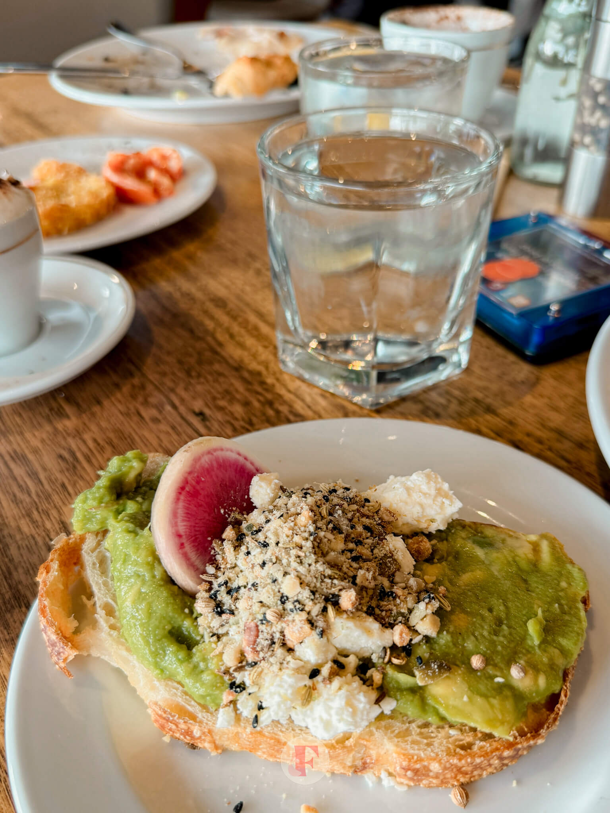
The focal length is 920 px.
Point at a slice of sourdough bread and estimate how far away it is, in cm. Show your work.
Location: (193, 723)
Edge pixels: (38, 605), (494, 771)
Span in the image = √((494 − 38)² + (771 − 605)²) = 485 px
Real span ≈ 13.1 cm
Depth = focal length × real span ÷ span in the image = 920 × 13.1 ÷ 485 = 24.8 cm
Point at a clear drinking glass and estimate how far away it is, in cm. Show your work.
Location: (375, 245)
Edge pixels: (367, 405), (382, 108)
Span in the image = √((382 − 367)² + (405 − 108)²) = 297 px
Real span ≈ 11.3 cm
Depth = focal length × real span ÷ span in the image = 920 × 11.3 ÷ 297 = 35.0 cm
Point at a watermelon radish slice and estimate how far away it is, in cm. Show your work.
Location: (199, 504)
Edge pixels: (172, 577), (225, 441)
Span in the image = √((225 − 172)² + (577 − 441)²) = 146 px
Real span ≈ 4.3 cm
Depth = focal length × real span ÷ span in the image = 920 × 4.3 ÷ 146 = 27.1 cm
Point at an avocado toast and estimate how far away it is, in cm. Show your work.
Location: (413, 672)
Edge pixels: (39, 599), (572, 672)
Span in the image = √((572 − 39)² + (672 − 599)²) = 538 px
Real span ≈ 14.7 cm
Depth = focal length × real span ÷ span in the image = 920 × 14.7 ÷ 538 = 25.1 cm
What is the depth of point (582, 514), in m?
0.29
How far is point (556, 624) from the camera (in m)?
0.25
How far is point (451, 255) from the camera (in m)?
0.34
